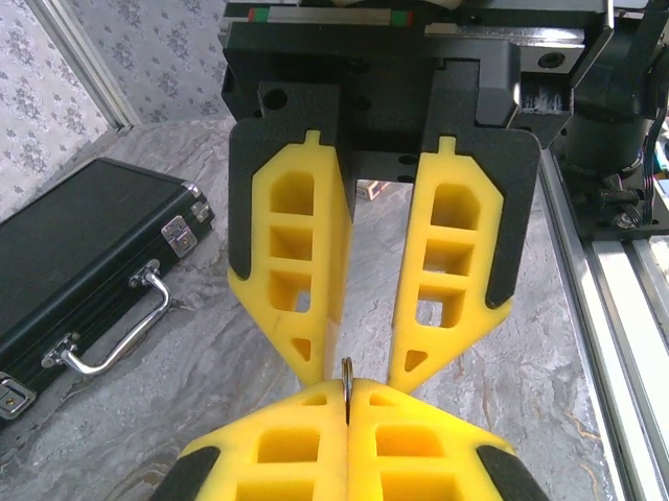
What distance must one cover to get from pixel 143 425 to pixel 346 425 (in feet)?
1.015

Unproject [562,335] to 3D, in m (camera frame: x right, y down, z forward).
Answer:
(0.160, 0.061, 0.292)

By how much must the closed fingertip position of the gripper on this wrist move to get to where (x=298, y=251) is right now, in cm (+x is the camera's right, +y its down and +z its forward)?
(-1.2, -3.5, 1.9)

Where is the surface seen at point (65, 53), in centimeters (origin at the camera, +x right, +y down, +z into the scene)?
(-48.5, -34.9, 71.6)

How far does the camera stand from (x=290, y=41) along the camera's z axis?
3.85 inches

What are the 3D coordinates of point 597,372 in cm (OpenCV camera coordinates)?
(17.2, 8.1, 27.0)

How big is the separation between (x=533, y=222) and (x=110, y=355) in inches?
15.69

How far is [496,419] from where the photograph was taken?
0.864ft

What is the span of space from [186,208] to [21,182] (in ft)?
1.350

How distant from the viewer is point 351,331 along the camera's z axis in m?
0.334

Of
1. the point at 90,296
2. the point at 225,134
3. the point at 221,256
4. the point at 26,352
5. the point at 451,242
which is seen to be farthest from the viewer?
the point at 225,134

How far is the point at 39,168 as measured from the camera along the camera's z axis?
2.192 feet

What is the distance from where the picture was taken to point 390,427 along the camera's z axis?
0.071 meters

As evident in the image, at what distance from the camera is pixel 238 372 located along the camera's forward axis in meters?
0.332

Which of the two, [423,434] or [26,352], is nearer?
[423,434]

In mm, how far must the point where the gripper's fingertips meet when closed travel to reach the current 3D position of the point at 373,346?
233

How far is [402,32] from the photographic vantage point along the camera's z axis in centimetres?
9.6

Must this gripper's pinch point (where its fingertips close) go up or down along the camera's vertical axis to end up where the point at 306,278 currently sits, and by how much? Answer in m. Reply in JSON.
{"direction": "up", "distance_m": 0.028}

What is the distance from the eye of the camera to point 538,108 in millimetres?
113

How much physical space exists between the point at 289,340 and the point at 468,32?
0.087 metres

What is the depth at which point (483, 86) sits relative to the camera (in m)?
0.091

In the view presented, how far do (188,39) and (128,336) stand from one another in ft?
1.822

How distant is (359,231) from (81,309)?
0.265 metres

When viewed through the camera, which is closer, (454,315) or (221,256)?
(454,315)

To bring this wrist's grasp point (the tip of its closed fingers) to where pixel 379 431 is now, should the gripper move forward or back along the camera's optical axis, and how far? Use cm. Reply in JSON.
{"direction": "back", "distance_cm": 2.2}

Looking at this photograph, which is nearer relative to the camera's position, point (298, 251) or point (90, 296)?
point (298, 251)

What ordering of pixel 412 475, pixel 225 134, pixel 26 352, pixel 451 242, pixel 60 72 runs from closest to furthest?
pixel 412 475 < pixel 451 242 < pixel 26 352 < pixel 225 134 < pixel 60 72
